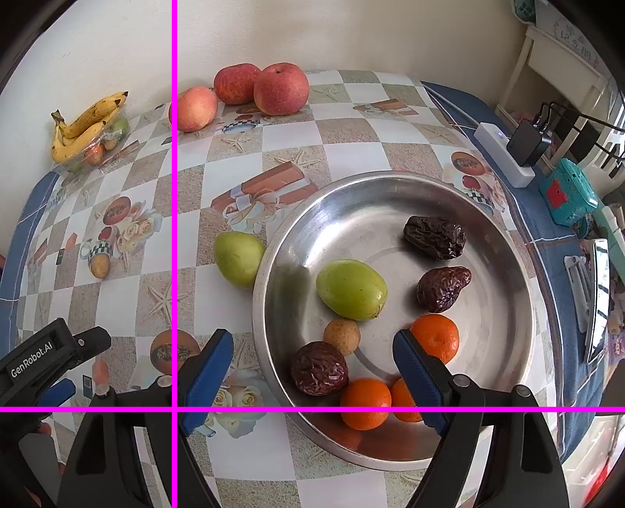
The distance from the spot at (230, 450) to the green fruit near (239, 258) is 14.6cm.
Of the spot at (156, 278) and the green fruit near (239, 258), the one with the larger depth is the spot at (156, 278).
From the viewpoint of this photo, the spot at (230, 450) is 13.5cm away.
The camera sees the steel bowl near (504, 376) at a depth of 13.4cm.
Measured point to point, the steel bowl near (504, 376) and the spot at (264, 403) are 19.3cm apart.
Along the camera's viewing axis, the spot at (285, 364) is 14.3cm out.
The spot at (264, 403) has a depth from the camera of 15.1cm.
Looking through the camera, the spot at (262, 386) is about 15.6cm away.
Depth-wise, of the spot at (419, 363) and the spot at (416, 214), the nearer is the spot at (419, 363).
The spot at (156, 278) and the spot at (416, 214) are 24.7cm apart.
